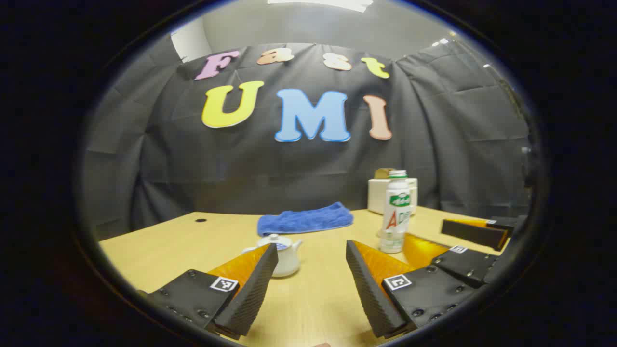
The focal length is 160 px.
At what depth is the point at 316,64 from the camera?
0.689 metres

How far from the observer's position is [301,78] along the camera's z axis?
687 millimetres

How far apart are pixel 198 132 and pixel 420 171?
128.1cm

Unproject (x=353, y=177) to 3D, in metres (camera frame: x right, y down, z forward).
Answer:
(0.196, 0.000, 0.716)

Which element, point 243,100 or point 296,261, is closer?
point 296,261

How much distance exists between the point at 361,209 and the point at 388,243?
0.454m

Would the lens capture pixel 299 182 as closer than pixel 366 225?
No

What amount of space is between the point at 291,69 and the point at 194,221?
1.027 meters

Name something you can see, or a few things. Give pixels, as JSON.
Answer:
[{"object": "light wooden table", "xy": [159, 240]}]

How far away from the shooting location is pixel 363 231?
446 mm

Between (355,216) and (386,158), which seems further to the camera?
(386,158)

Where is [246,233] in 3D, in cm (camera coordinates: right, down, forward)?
(-21.7, 21.2, 44.8)

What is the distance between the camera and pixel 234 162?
0.691 meters

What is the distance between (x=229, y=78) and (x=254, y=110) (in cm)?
37.4

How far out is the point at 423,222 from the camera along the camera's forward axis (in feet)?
1.358

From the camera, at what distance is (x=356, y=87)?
701mm

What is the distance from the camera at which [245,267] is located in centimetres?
8.7

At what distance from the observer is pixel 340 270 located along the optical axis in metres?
0.240
